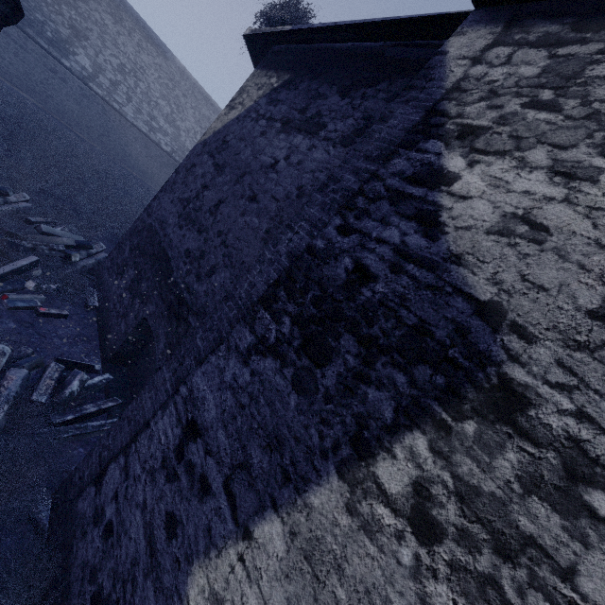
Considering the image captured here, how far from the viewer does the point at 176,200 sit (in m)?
6.77

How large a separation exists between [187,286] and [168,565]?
12.3ft

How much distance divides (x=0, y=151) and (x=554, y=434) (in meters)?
14.4

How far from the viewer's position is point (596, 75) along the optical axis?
186 cm

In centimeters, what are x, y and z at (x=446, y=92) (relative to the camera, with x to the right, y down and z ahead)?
(120, -176, 253)

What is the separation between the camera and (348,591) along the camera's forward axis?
153 cm

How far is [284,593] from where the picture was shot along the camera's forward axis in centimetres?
170

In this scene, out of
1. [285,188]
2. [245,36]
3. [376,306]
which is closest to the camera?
[376,306]

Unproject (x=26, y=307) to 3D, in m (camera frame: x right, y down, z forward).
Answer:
(-5.10, 0.10, 5.59)

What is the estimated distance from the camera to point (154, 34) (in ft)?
79.6

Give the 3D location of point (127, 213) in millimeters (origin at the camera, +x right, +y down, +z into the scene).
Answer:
(-7436, -3788, 12828)

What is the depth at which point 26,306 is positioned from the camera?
5582 millimetres

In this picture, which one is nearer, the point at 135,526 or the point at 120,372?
the point at 135,526

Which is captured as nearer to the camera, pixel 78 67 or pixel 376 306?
pixel 376 306

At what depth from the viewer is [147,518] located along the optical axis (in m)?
2.52

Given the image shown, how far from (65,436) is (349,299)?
4.55 metres

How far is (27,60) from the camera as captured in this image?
58.3 feet

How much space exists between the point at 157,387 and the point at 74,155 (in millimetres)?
15948

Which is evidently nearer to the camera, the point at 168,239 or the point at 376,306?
the point at 376,306

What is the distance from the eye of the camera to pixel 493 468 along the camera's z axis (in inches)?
55.2

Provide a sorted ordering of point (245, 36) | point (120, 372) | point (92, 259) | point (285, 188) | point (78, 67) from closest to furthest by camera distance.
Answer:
point (285, 188)
point (120, 372)
point (245, 36)
point (92, 259)
point (78, 67)

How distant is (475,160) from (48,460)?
17.7 feet

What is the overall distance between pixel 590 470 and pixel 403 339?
0.97 metres
